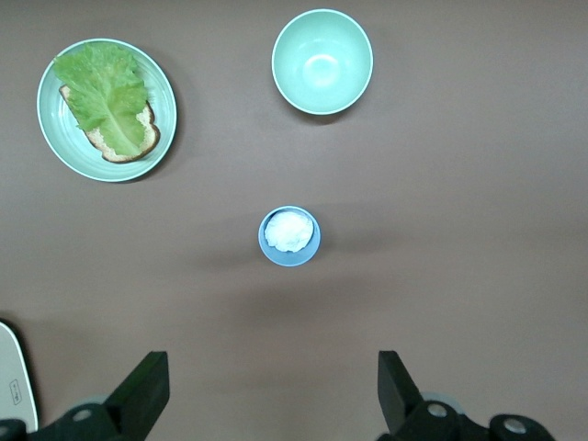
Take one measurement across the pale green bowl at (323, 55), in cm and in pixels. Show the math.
Real size ~ 13.5 cm
Opposite edges: (272, 62), (372, 62)
Apparent size = 372 - 272 = 100 px
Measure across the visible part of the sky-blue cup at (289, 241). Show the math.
Real size ~ 8.8 cm
Opposite edges: (289, 206), (289, 265)
Apparent size = 265 - 206 = 59 px
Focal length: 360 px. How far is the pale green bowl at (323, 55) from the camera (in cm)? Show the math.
Depth = focal length * real size / apparent size = 360 * 13.5 / 100 = 48.6 cm
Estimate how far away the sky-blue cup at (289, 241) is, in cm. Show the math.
Depth = focal length * real size / apparent size = 360 * 8.8 / 59 = 53.7 cm
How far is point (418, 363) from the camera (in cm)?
58.6
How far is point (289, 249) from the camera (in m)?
0.53
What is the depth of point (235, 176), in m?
0.54
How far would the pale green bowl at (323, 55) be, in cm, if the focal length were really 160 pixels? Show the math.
Depth = focal length * real size / apparent size = 160 * 13.5 / 100 = 21.6 cm
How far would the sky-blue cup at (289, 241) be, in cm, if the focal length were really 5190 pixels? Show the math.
Depth = focal length * real size / apparent size = 5190 * 8.8 / 59 = 774.1 cm
